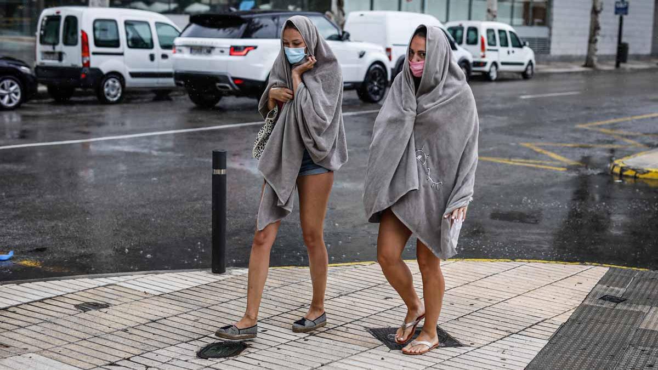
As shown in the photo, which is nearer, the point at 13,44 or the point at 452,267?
the point at 452,267

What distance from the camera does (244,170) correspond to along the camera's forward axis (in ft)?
34.4

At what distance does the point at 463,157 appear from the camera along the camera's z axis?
4.45 meters

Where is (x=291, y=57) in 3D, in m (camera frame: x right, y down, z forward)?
(-0.20, -0.69, 4.68)

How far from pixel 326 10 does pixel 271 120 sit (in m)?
25.7

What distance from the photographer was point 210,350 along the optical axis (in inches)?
179

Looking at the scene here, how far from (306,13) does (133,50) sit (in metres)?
3.64

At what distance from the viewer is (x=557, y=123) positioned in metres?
15.9

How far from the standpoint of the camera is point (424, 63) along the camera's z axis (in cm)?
433

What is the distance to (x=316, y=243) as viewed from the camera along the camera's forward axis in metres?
4.89

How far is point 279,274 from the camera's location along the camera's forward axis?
20.1 ft

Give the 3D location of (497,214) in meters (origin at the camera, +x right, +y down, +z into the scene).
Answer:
(1.67, 0.29, 8.58)

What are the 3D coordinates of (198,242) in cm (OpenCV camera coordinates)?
(-109, 48, 727)

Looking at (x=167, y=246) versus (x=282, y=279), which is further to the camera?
(x=167, y=246)

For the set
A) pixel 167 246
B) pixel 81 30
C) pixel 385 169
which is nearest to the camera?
pixel 385 169

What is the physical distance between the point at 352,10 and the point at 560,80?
7.73 meters

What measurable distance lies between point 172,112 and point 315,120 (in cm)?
1205

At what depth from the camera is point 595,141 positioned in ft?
45.2

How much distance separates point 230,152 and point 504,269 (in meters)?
6.11

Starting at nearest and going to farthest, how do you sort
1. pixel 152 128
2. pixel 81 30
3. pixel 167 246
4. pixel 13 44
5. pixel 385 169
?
pixel 385 169 → pixel 167 246 → pixel 152 128 → pixel 81 30 → pixel 13 44

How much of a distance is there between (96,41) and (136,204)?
9.64m

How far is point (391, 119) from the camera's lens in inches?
175

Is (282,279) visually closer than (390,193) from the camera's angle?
No
